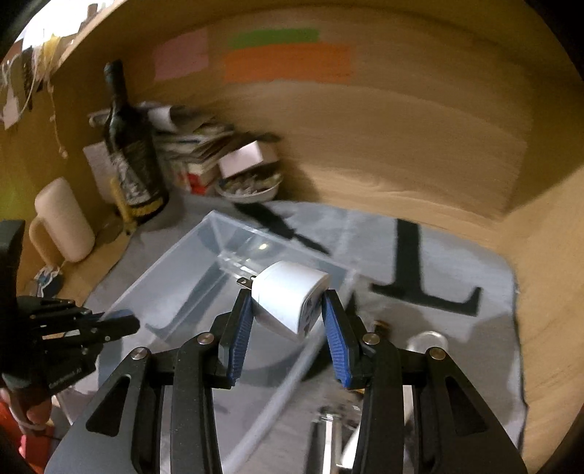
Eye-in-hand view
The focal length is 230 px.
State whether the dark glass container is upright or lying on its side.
Upright
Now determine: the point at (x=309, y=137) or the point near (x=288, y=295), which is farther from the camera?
point at (x=309, y=137)
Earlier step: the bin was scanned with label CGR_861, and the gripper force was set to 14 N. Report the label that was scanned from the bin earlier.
CGR_861
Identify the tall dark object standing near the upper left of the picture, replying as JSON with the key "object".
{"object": "bottle"}
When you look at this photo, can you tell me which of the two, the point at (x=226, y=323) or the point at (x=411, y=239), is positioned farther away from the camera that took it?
point at (x=411, y=239)
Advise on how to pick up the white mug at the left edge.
Grip it gently by its handle or around its body and keep it upright in case there is liquid inside.
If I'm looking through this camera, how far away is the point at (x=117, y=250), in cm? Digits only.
31.3
